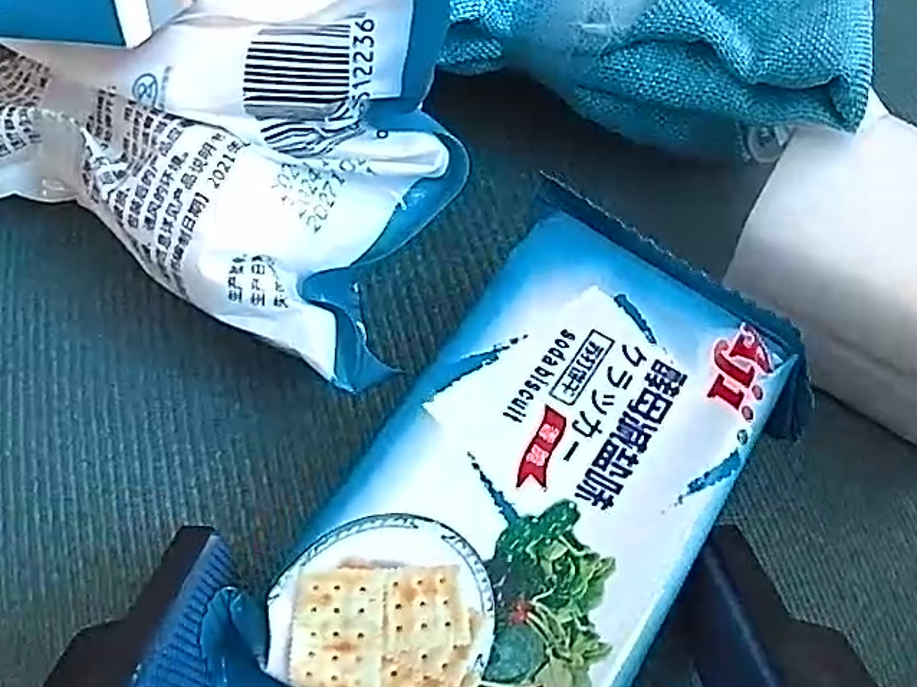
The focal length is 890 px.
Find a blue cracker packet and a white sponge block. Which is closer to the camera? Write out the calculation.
Blue cracker packet: pixel (440, 660), depth ≈ 9.9 cm
White sponge block: pixel (903, 252), depth ≈ 12.7 cm
Comparison: 9.9 < 12.7
Closer to the camera: blue cracker packet
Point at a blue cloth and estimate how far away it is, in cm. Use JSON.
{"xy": [687, 43], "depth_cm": 14.3}
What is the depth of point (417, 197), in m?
0.134
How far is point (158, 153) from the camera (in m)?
0.122
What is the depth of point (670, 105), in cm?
14.7
